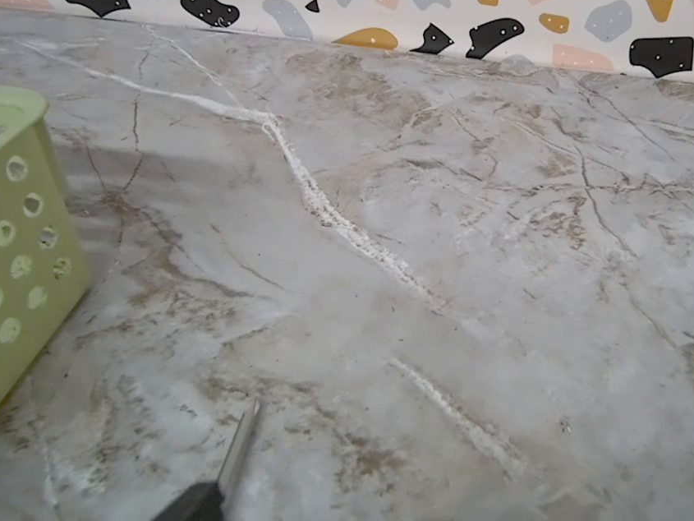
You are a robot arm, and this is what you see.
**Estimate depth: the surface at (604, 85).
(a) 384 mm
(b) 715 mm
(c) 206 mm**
a

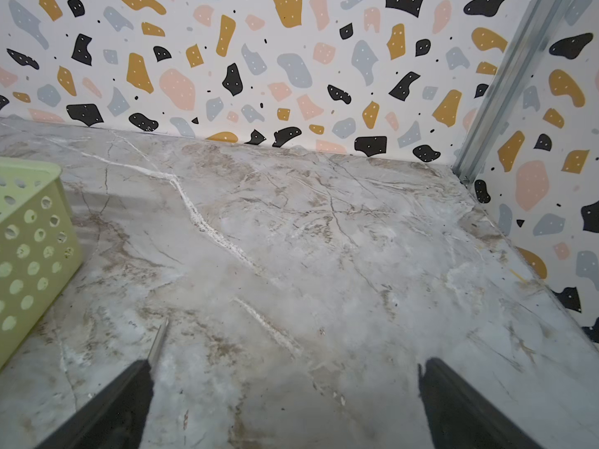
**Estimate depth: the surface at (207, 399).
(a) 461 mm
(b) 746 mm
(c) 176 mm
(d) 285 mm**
c

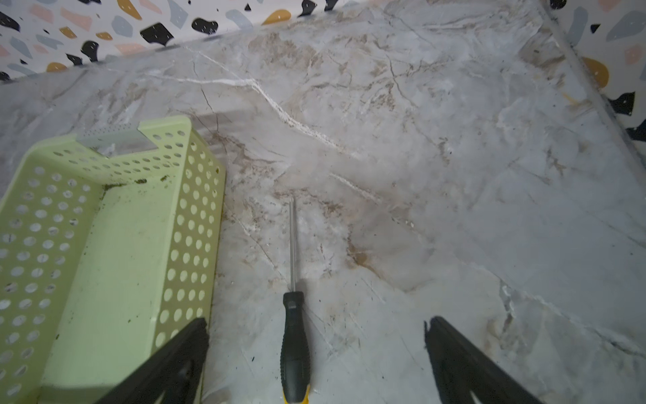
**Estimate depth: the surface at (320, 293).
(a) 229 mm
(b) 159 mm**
a

